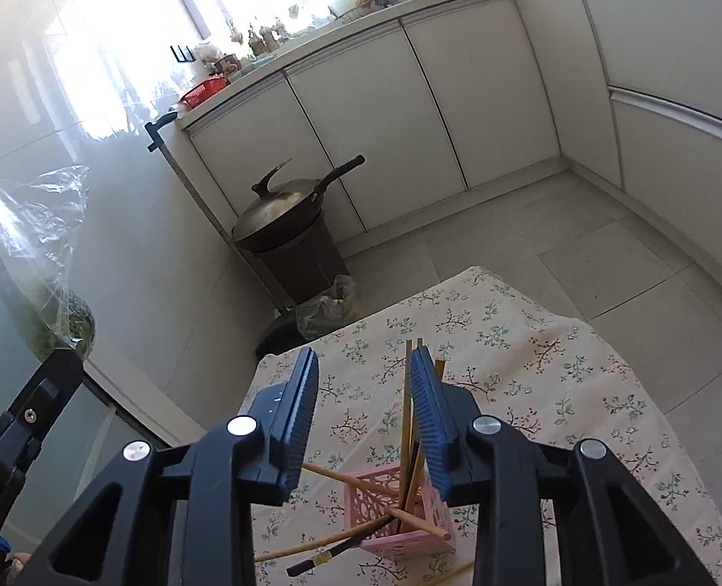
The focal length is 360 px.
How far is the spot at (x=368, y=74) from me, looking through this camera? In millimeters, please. Measured from the camera, the spot at (x=368, y=74) is 972 millimeters away.
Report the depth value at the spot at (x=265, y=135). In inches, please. In this image, the depth of the spot at (x=265, y=135) is roughly 42.4 inches.
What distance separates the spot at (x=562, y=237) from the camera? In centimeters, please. In this image, the depth of the spot at (x=562, y=237) is roughly 94.6 centimeters.
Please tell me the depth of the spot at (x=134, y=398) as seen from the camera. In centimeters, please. The spot at (x=134, y=398) has a depth from the camera of 46.1 centimeters.
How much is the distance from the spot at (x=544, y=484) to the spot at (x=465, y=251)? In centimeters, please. The distance of the spot at (x=544, y=484) from the spot at (x=465, y=251) is about 110.4 centimeters.
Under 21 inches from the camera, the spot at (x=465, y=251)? No.
